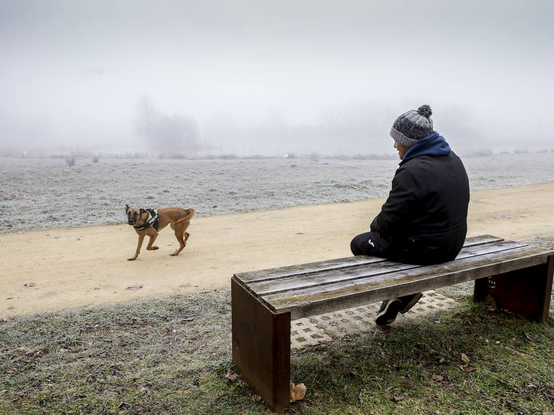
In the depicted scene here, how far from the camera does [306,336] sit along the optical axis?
12.5ft

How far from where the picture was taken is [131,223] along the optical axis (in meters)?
6.31

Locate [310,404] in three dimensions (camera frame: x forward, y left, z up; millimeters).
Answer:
(2825, -242, -1426)

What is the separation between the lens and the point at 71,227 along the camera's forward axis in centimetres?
934

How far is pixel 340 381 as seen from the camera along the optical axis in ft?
10.1

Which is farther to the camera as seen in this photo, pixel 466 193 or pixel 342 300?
pixel 466 193

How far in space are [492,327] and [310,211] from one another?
7800 millimetres

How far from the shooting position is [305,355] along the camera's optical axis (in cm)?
344

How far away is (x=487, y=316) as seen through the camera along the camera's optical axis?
13.8ft

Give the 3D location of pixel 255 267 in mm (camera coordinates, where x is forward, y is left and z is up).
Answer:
(6387, 358, -985)

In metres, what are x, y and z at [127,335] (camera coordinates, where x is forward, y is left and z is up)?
(3.88, 1.49, -1.28)

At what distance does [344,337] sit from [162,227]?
4032 millimetres

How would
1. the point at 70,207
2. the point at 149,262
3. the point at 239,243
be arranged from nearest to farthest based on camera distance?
the point at 149,262, the point at 239,243, the point at 70,207

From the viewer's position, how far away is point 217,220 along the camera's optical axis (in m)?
10.3

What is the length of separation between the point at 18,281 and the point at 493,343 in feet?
20.3

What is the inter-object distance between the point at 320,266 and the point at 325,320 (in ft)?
3.40

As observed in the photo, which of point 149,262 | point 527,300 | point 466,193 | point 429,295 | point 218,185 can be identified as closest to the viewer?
point 466,193

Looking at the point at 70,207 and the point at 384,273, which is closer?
the point at 384,273

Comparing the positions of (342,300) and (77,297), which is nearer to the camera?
(342,300)

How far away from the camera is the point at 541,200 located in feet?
43.2

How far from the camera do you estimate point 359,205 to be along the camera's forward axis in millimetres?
12906

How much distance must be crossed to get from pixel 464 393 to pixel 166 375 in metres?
2.32

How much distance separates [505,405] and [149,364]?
278cm
